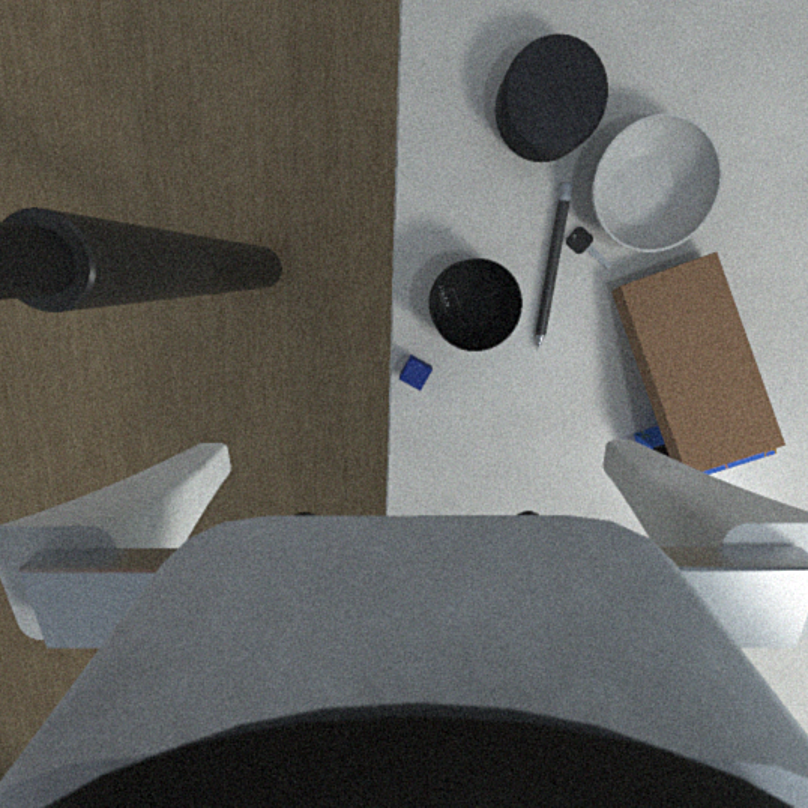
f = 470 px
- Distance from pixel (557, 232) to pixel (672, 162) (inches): 4.3 inches
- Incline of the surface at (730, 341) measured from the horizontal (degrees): 15°
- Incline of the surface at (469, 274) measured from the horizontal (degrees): 0°
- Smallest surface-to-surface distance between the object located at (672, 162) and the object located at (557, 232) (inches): 0.7 inches
